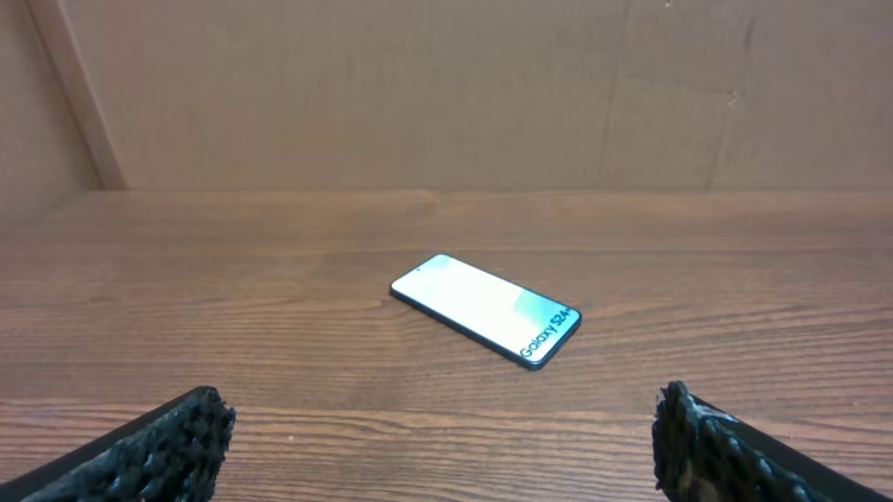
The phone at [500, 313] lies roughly 29 centimeters from the fingertips.
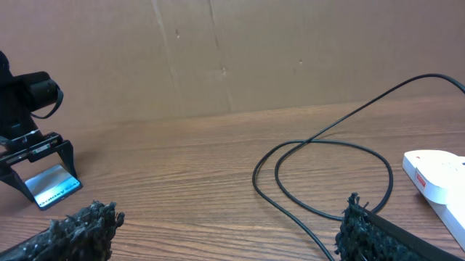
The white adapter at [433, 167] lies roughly 29 centimeters from the fingertips.
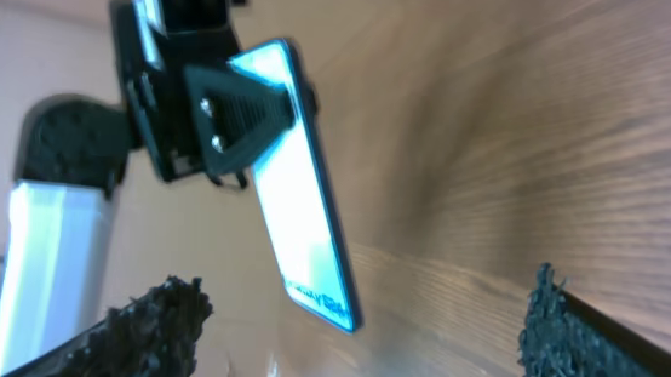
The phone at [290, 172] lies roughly 12 centimeters from the fingertips.
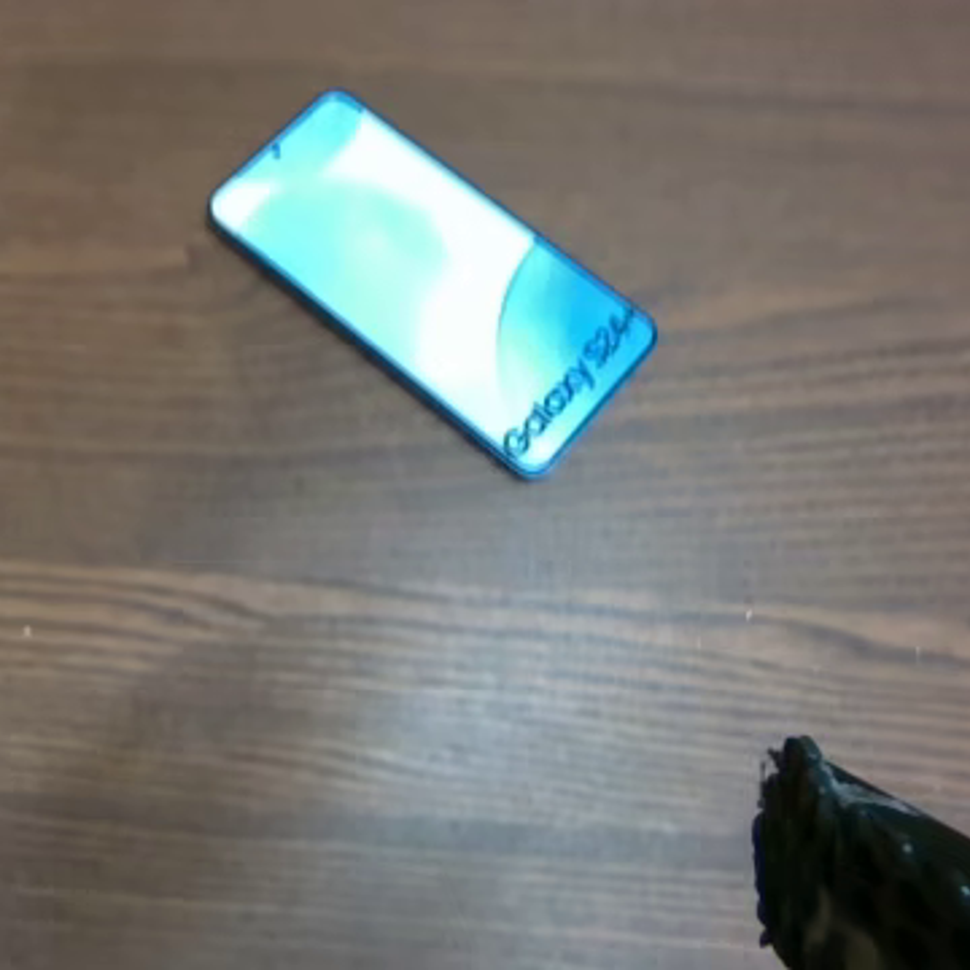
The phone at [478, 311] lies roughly 24 centimeters from the fingertips.
